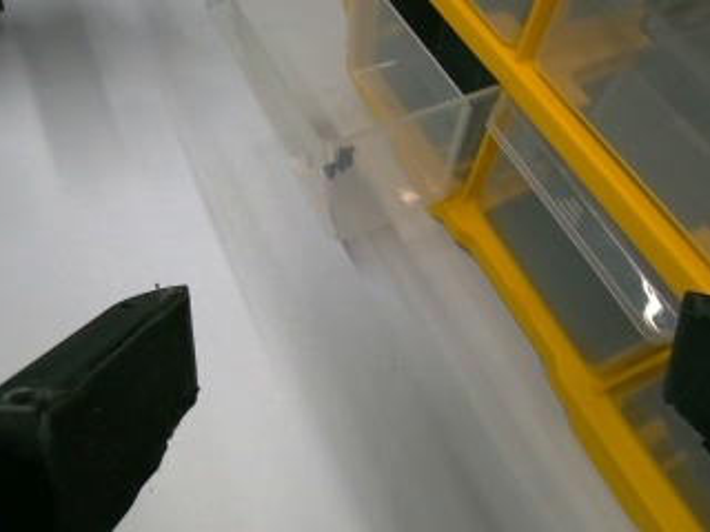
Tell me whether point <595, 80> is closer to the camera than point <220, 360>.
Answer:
Yes
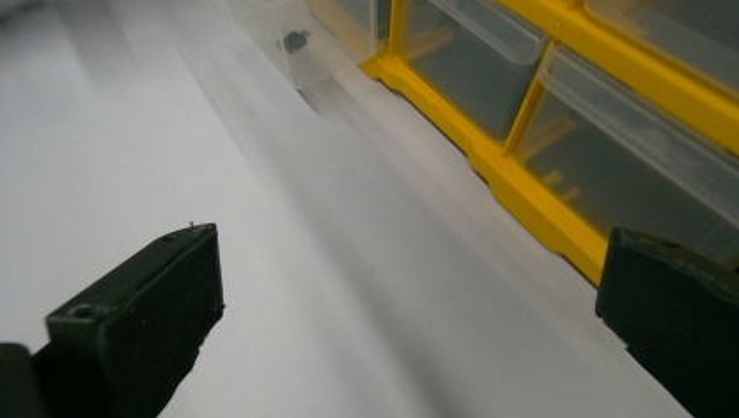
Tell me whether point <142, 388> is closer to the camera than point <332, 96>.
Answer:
Yes
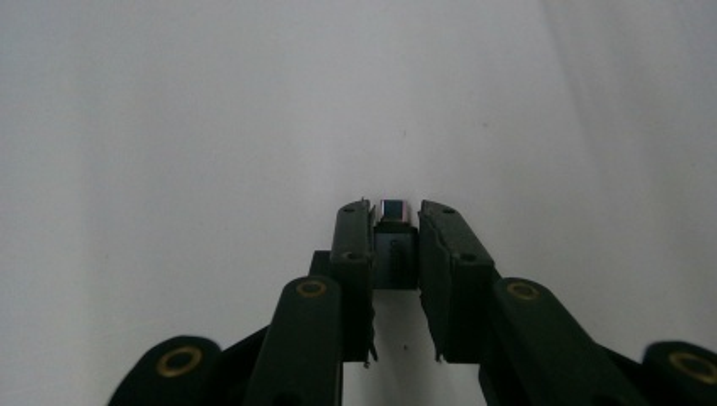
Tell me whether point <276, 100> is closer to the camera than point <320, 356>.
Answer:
No
